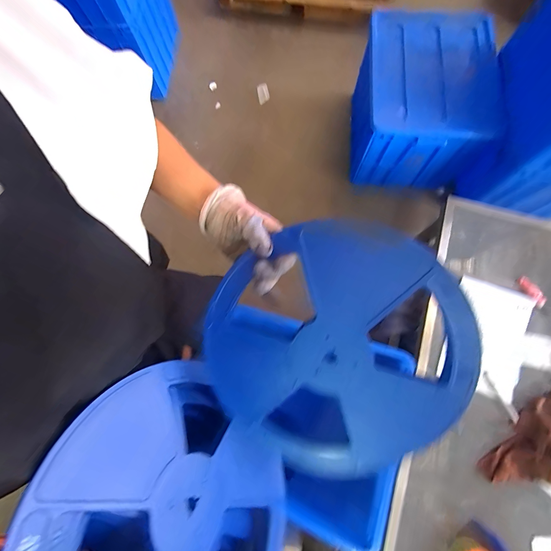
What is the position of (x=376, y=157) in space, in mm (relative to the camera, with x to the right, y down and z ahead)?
(442, -514, 1212)

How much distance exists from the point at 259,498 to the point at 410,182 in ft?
4.621

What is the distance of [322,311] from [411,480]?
2.496 feet

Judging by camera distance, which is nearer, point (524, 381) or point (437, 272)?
point (437, 272)

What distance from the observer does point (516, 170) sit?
1.015 meters

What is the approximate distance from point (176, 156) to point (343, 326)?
0.973 ft

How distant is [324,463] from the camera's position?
0.368 metres

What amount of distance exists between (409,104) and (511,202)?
0.633 meters

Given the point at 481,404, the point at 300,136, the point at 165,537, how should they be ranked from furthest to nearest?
the point at 300,136 > the point at 481,404 > the point at 165,537

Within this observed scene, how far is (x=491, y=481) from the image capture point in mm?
707

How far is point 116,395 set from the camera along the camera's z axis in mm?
321

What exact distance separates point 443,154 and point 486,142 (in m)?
0.150

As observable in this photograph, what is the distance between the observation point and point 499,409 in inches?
29.32

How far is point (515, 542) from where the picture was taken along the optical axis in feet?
2.131

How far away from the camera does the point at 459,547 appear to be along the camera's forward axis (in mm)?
671

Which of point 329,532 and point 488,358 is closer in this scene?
point 329,532

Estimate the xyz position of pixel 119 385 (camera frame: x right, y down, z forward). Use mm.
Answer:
(-183, 129, 324)

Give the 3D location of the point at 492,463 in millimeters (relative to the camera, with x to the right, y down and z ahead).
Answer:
(563, 487, 718)

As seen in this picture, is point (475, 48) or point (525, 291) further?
point (475, 48)

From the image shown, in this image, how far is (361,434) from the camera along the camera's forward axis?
1.127 ft

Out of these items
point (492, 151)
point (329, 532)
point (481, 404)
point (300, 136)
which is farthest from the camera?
point (300, 136)

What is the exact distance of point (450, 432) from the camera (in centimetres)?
77.1

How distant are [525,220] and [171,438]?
3.624ft
